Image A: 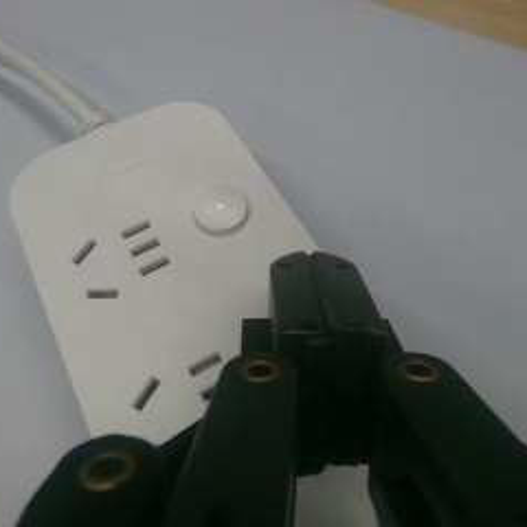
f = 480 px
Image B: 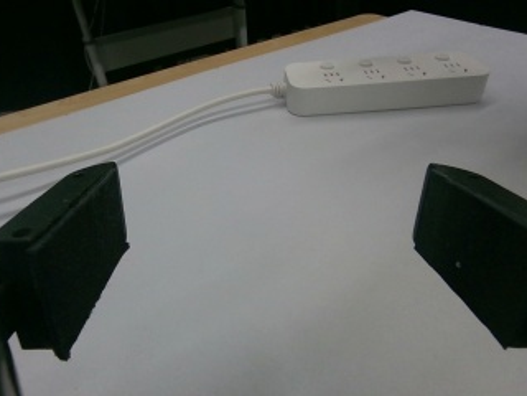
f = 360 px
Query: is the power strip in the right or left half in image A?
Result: left
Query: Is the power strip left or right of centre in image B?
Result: right
